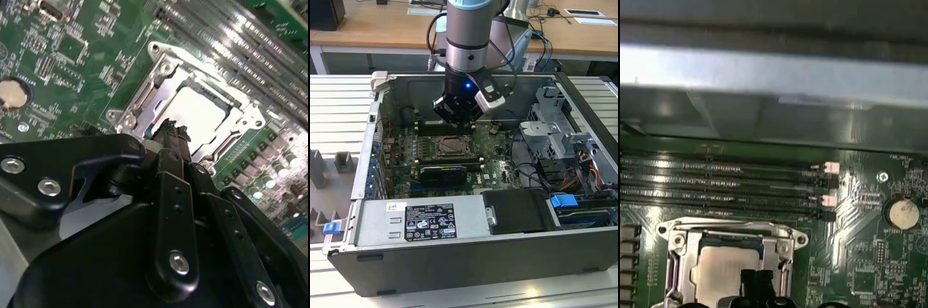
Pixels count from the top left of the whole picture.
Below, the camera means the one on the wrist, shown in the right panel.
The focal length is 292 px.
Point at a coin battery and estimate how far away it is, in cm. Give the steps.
Pixel: (903, 211)
Opposite edges: (887, 214), (919, 214)
Size in the image = 919 - 887 = 32 px
Real size ~ 2.2 cm
Distance = focal length * real size / size in the image = 292 * 2.2 / 32 = 20.1 cm
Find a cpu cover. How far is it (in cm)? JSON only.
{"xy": [725, 267], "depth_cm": 18.9}
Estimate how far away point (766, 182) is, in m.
0.196
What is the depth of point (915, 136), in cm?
13.5
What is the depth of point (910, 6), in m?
0.048
